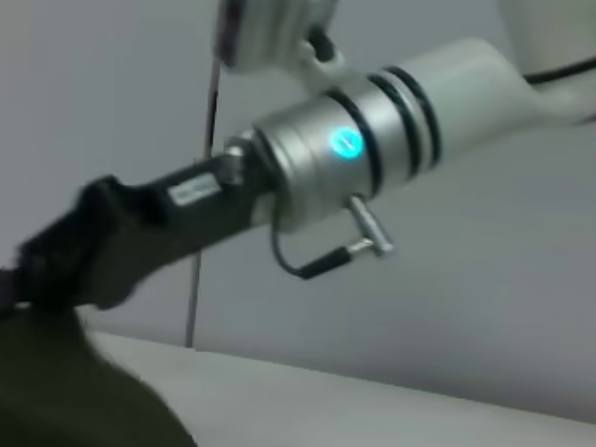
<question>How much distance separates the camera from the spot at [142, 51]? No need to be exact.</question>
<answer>0.79 meters</answer>
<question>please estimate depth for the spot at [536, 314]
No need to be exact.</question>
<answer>0.78 meters</answer>
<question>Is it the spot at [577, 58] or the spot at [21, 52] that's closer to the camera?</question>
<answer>the spot at [577, 58]</answer>
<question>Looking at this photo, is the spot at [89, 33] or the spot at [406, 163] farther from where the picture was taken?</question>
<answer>the spot at [89, 33]</answer>
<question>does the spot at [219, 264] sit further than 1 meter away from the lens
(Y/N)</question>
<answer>N</answer>
